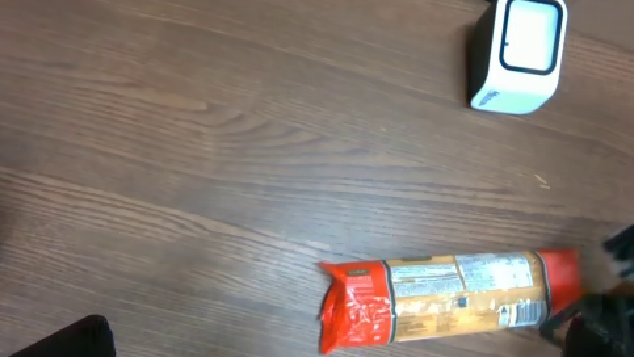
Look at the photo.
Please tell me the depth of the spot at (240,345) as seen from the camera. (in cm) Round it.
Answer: 42 cm
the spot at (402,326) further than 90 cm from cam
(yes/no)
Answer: No
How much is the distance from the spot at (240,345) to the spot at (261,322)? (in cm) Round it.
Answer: 3 cm
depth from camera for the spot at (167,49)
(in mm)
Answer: 482 mm
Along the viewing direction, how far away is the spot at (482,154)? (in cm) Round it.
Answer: 51 cm
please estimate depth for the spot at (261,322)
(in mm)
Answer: 426 mm
